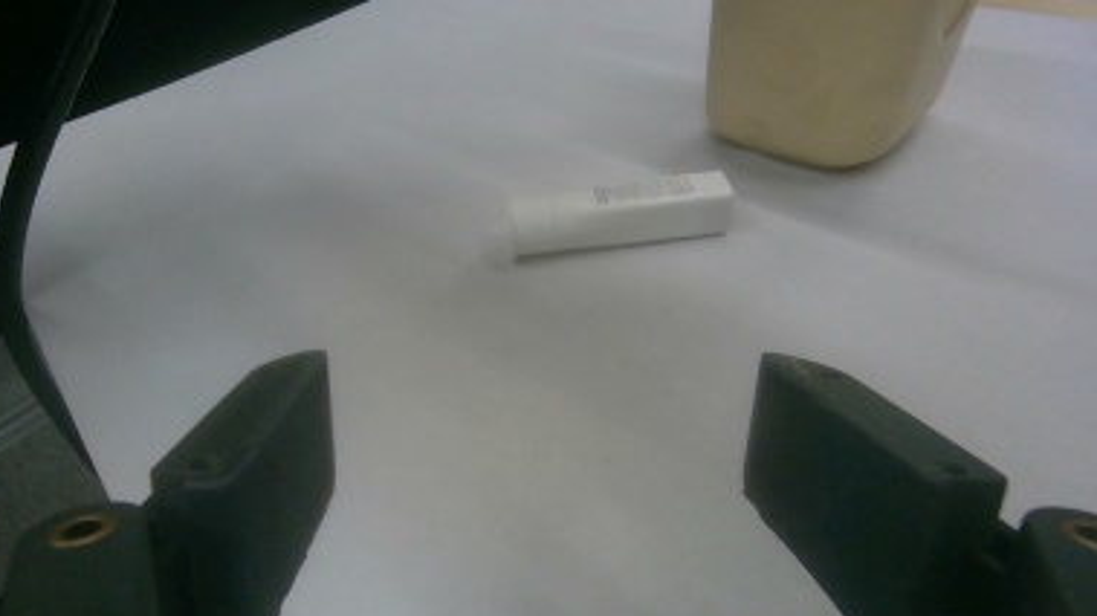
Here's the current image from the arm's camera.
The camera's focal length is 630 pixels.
Could you tell me the width of the white tube at (x=623, y=212)? (Unit: m) 0.023 metres
